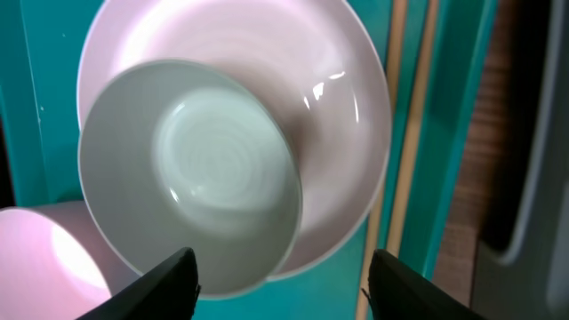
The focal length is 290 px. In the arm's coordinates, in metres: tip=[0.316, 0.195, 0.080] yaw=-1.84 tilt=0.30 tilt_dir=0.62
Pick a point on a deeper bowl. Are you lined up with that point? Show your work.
Deeper bowl: at (188, 172)
Where the gripper would land: (301, 216)
Error right in the image: about -0.081 m
Error up in the image: about 0.003 m
Image right, in the arm's axes = (cos(yaw), sin(yaw)) = (cos(-1.84), sin(-1.84)) = (-0.266, -0.964)
Image up, in the arm's axes = (-sin(yaw), cos(yaw)) = (0.964, -0.266)
Move = error right * image right + error up * image up = -0.081 * (-0.266, -0.964) + 0.003 * (0.964, -0.266) = (0.024, 0.077) m
Goal = tip + move = (0.316, 0.195) + (0.024, 0.077) = (0.340, 0.272) m
Distance to move = sqrt(0.024^2 + 0.077^2) = 0.081 m
Lined up (within 0.02 m)? 0.081 >= 0.02, so no
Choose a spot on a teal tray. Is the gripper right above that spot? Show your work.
Teal tray: at (44, 26)
Where the gripper would land: (301, 216)
Error right in the image: about -0.193 m
Error up in the image: about 0.097 m
Image right, in the arm's axes = (cos(yaw), sin(yaw)) = (cos(-1.84), sin(-1.84)) = (-0.266, -0.964)
Image up, in the arm's axes = (-sin(yaw), cos(yaw)) = (0.964, -0.266)
Move = error right * image right + error up * image up = -0.193 * (-0.266, -0.964) + 0.097 * (0.964, -0.266) = (0.145, 0.160) m
Goal = tip + move = (0.316, 0.195) + (0.145, 0.160) = (0.461, 0.355) m
Distance to move = sqrt(0.145^2 + 0.160^2) = 0.216 m
Lined up (within 0.02 m)? 0.216 >= 0.02, so no
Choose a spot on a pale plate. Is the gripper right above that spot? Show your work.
Pale plate: at (291, 45)
Where the gripper would land: (301, 216)
Error right in the image: about -0.014 m
Error up in the image: about 0.077 m
Image right, in the arm's axes = (cos(yaw), sin(yaw)) = (cos(-1.84), sin(-1.84)) = (-0.266, -0.964)
Image up, in the arm's axes = (-sin(yaw), cos(yaw)) = (0.964, -0.266)
Move = error right * image right + error up * image up = -0.014 * (-0.266, -0.964) + 0.077 * (0.964, -0.266) = (0.078, -0.007) m
Goal = tip + move = (0.316, 0.195) + (0.078, -0.007) = (0.394, 0.188) m
Distance to move = sqrt(0.078^2 + (-0.007)^2) = 0.078 m
Lined up (within 0.02 m)? 0.078 >= 0.02, so no
